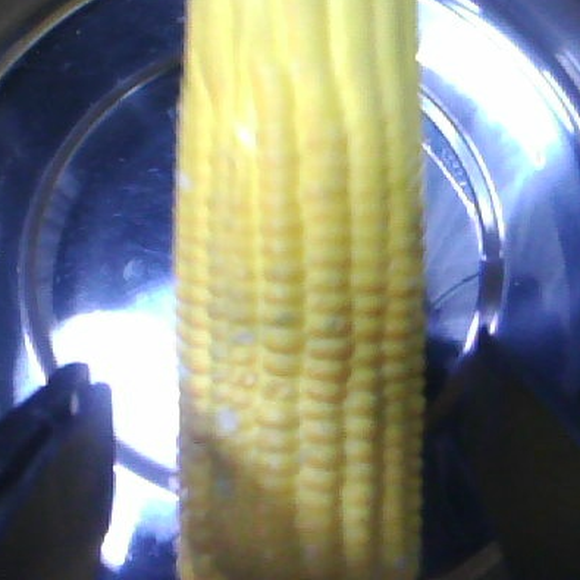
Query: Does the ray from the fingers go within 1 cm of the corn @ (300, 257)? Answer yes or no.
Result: no
